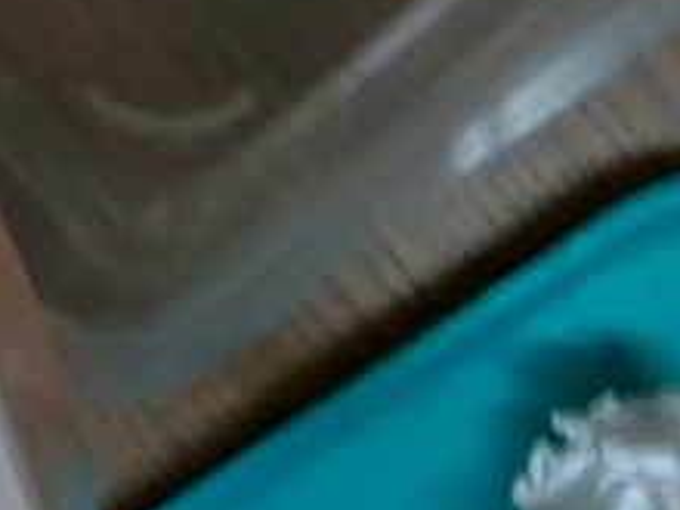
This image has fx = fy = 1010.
Q1. Report the depth value at the spot at pixel (202, 403). In millimetres, please.
A1. 244 mm, roughly.

Q2. Where along the depth axis is the spot at pixel (449, 261), counting from the camera? In millimetres, please.
A2. Its depth is about 240 mm.

Q3. Using depth, how far is the spot at pixel (310, 193) from the spot at pixel (202, 403)? In millimetres, please.
A3. It comes to 57 mm.

Q4. Guess how far the spot at pixel (174, 239) is from the lens. In millimetres, please.
A4. 237 mm or so.

Q5. Estimate the true distance between the spot at pixel (72, 174) and the spot at pixel (449, 261). In millimetres, please.
A5. 89 mm or so.

